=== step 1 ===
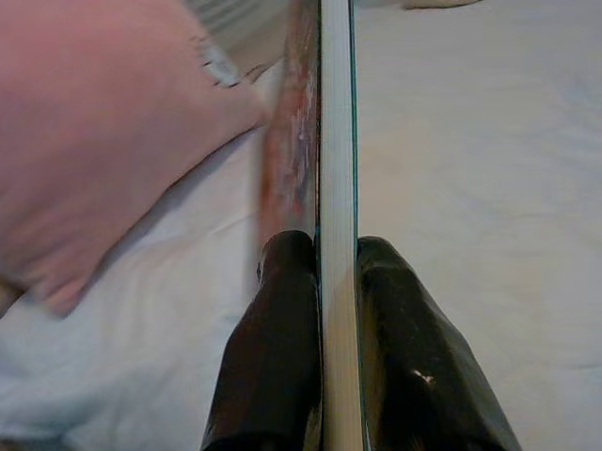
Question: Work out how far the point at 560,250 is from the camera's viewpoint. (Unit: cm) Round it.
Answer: 29 cm

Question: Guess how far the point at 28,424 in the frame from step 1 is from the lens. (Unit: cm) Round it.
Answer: 28 cm

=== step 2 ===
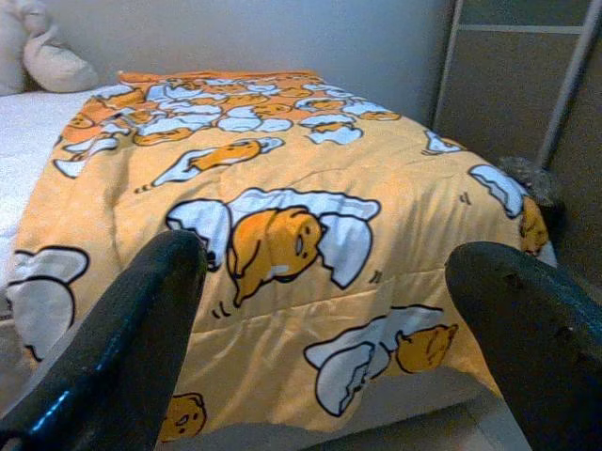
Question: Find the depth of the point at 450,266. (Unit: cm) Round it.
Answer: 10 cm

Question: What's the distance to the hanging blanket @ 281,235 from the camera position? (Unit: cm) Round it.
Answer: 56 cm

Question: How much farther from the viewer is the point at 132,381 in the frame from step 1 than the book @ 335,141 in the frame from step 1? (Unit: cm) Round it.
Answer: 19 cm

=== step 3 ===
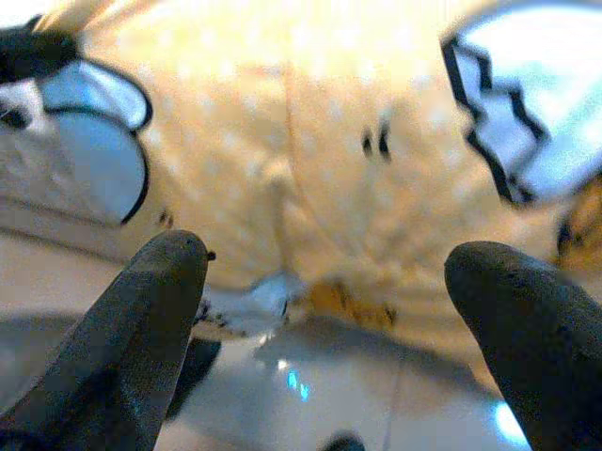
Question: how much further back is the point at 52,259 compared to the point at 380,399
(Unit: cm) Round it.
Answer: 22 cm

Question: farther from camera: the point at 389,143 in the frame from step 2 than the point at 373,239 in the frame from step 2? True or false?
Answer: true

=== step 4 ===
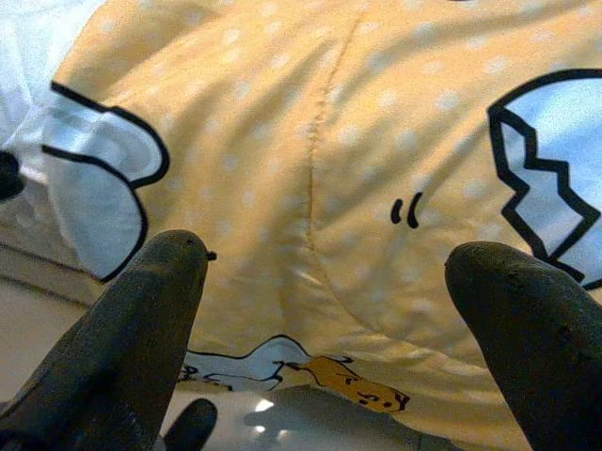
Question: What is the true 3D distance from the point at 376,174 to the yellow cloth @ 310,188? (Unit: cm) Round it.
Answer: 4 cm

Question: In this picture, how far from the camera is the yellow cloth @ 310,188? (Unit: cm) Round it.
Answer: 22 cm

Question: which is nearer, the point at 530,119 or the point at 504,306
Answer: the point at 504,306

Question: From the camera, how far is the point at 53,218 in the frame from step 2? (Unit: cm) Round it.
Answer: 53 cm

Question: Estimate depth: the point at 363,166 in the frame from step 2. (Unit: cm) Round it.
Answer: 68 cm

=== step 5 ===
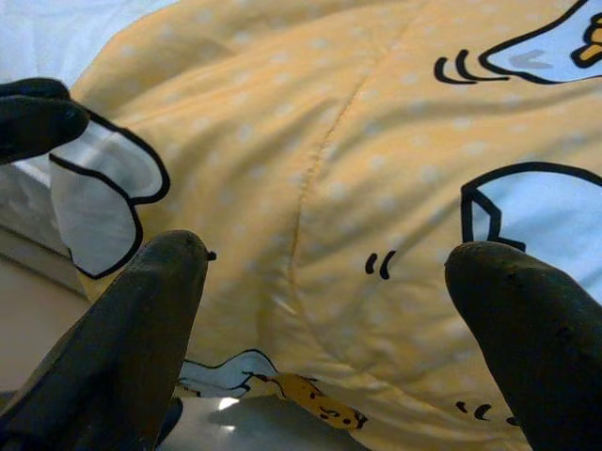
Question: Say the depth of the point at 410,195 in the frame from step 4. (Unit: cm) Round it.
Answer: 21 cm

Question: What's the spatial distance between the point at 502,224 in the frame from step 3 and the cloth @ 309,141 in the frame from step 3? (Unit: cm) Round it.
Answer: 13 cm

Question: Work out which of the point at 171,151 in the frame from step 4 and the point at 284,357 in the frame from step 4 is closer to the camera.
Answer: the point at 171,151 in the frame from step 4

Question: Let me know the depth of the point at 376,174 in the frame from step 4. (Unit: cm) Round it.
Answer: 21 cm

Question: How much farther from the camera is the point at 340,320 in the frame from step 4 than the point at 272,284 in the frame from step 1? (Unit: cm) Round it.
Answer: 19 cm

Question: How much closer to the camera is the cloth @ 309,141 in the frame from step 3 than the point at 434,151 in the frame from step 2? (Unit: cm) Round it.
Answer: 52 cm

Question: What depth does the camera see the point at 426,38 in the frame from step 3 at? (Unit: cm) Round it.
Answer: 21 cm

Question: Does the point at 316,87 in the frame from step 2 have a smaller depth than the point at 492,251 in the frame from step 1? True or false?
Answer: false

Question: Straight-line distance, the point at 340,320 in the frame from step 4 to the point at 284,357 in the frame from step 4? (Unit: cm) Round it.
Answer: 8 cm

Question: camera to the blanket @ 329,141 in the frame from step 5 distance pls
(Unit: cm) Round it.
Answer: 24 cm

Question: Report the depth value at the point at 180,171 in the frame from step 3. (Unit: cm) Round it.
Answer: 27 cm

